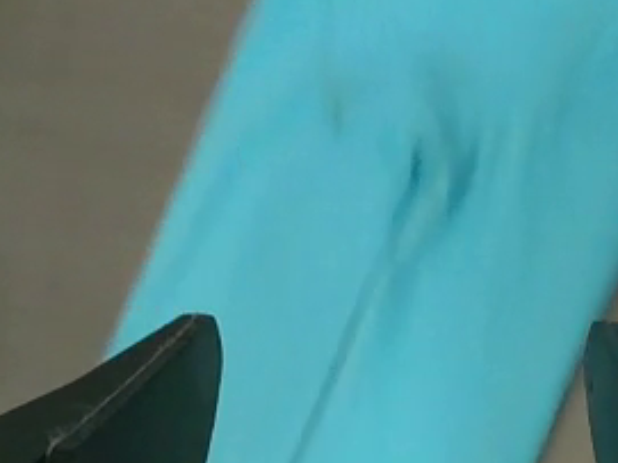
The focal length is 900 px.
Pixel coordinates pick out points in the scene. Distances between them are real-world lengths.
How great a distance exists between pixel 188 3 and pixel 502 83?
187 mm

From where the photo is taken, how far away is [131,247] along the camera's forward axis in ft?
1.514

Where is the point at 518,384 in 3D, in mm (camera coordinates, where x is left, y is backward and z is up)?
(-82, -342, -60)

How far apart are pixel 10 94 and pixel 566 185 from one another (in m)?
0.335

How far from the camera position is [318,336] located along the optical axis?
0.394 metres

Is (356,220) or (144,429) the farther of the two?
(356,220)

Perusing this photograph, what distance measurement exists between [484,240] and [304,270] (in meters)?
0.088

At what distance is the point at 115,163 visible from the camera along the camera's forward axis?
18.75 inches

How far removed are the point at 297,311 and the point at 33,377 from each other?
16.6 centimetres

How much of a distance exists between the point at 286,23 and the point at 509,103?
5.04 inches

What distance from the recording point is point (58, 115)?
0.505 meters

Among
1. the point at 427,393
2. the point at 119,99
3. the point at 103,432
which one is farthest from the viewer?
the point at 119,99

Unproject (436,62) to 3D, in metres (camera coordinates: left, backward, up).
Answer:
(-0.054, -0.370, 0.071)

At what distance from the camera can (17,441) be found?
94 mm

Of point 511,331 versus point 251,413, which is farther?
point 251,413

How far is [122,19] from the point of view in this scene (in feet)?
1.605

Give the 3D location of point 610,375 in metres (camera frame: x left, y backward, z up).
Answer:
(-0.044, -0.127, -0.021)

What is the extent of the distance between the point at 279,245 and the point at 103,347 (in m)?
0.114

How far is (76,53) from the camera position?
0.504 m

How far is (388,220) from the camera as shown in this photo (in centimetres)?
38.1

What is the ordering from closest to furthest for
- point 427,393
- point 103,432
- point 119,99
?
1. point 103,432
2. point 427,393
3. point 119,99

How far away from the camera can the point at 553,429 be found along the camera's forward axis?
33.3 cm

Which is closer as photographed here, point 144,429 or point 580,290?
point 144,429
